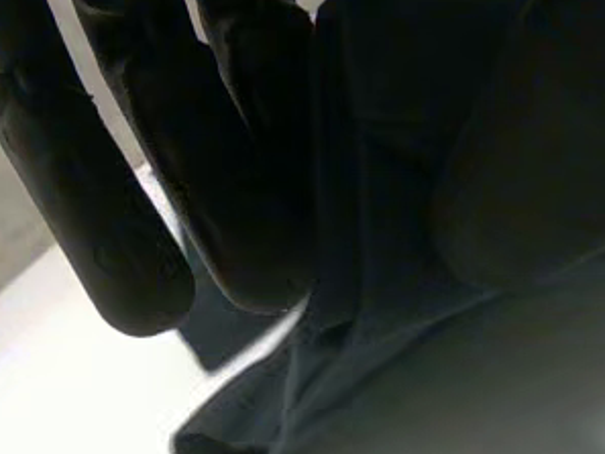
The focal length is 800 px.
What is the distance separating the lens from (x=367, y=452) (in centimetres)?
26.6

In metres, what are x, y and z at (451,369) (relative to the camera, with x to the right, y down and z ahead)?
(0.052, 0.050, 0.273)

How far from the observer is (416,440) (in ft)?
0.842

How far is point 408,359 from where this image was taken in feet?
0.957

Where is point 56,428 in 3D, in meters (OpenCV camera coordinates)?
(-0.136, 0.112, 0.440)

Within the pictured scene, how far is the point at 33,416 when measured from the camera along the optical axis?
473mm

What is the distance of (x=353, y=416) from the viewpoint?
0.939 ft

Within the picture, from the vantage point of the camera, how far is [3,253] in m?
0.747

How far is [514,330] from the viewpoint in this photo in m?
0.269

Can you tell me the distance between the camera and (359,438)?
0.274 meters

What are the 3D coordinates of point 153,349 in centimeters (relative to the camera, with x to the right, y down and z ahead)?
(-8.1, 6.8, 44.0)

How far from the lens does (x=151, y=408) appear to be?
1.271ft
